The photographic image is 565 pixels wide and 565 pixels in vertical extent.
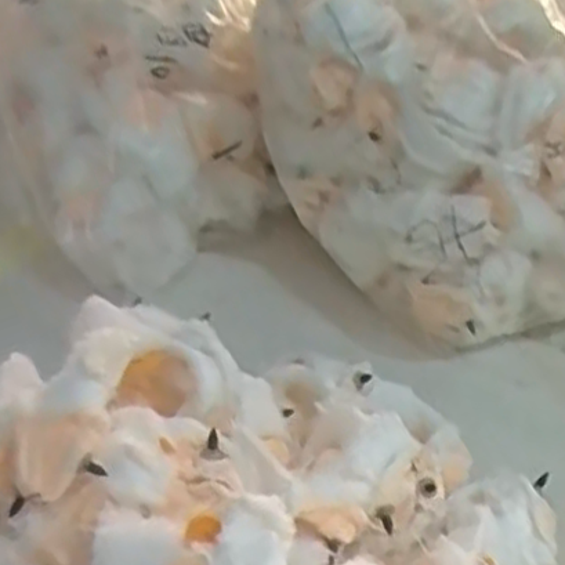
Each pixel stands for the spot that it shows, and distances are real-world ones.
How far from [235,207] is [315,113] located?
113 millimetres

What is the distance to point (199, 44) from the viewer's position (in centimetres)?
58.2

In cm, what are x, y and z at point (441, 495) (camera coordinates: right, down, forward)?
(6.7, 8.9, 38.3)

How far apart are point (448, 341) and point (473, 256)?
0.05 m

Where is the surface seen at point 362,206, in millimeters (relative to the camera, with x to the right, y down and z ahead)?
(44, -41, 512)

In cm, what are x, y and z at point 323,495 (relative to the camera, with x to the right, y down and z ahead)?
(1.5, 7.7, 33.1)

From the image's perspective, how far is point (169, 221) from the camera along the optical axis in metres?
0.57

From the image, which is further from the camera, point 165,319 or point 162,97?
point 162,97

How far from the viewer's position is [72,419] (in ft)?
1.03

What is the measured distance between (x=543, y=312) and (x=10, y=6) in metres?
0.43

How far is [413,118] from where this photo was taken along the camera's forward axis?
47.9 centimetres

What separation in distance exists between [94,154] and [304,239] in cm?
14.4

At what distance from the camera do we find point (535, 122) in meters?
0.47

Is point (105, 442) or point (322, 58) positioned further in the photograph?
point (322, 58)

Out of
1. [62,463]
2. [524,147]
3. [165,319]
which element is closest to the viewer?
[62,463]

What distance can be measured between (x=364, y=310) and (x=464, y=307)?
0.252 feet

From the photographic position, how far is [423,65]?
18.88 inches

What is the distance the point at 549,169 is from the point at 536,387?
117 millimetres

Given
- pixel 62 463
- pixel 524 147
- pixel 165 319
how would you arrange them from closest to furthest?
1. pixel 62 463
2. pixel 165 319
3. pixel 524 147

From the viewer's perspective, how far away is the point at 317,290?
1.880ft

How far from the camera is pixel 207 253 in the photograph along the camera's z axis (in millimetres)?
594

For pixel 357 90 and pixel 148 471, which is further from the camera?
pixel 357 90

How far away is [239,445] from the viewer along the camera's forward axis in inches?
13.41
